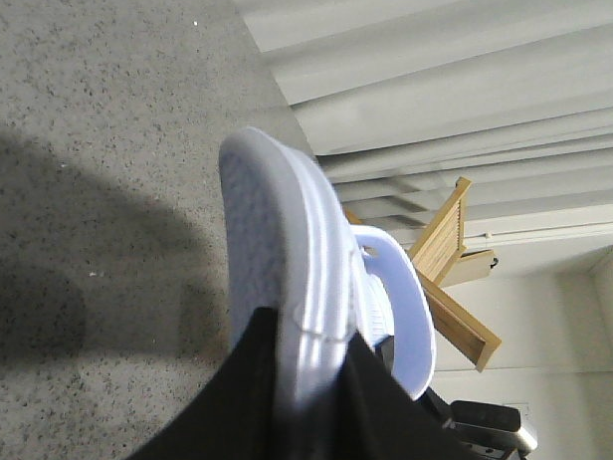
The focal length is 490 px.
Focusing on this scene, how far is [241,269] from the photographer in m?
0.147

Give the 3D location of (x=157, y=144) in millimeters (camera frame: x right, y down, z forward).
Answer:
(-109, -63, 359)

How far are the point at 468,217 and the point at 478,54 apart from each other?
638 millimetres

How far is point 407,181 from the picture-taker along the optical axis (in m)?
1.084

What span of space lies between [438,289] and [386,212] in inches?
14.83

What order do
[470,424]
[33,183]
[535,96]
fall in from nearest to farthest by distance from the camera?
[33,183] < [470,424] < [535,96]

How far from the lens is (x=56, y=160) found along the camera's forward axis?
25.7 centimetres

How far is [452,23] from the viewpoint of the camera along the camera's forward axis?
0.629 metres

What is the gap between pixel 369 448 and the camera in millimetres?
67

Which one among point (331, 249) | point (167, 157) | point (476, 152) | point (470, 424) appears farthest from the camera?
point (476, 152)

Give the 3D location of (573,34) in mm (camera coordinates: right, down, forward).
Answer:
(366, -268, 671)

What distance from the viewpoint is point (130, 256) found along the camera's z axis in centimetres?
31.3

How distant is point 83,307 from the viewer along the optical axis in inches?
10.52

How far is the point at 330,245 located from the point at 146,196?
0.264m

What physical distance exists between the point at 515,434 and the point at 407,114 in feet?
1.780

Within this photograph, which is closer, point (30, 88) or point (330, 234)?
point (330, 234)

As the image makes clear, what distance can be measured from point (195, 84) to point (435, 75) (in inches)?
17.01

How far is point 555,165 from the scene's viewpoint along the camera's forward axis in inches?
40.25

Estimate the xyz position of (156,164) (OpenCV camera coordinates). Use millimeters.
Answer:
(-109, -47, 355)

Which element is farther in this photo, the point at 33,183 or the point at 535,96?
the point at 535,96

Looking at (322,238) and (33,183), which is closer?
(322,238)

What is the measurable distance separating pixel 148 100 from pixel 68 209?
0.404ft

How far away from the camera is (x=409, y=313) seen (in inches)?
10.12
